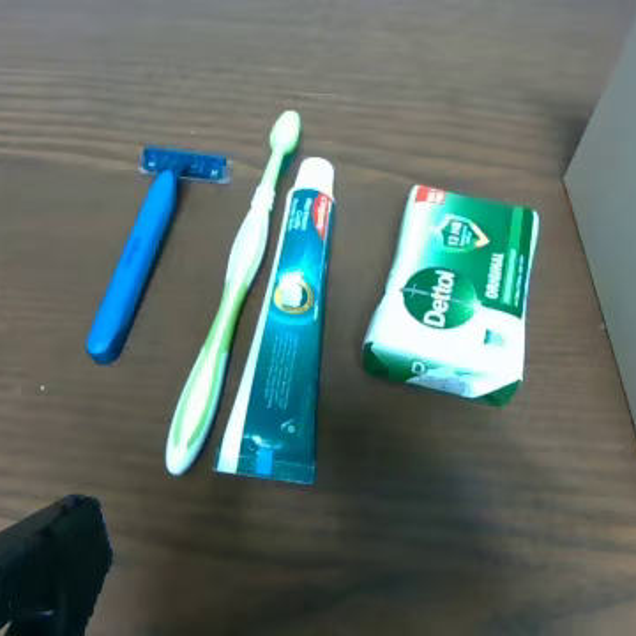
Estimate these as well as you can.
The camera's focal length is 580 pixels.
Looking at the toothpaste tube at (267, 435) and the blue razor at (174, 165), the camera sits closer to the toothpaste tube.
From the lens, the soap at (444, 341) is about 0.202 m away.
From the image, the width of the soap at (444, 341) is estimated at 0.052 m.
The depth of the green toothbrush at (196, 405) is 0.204 m.
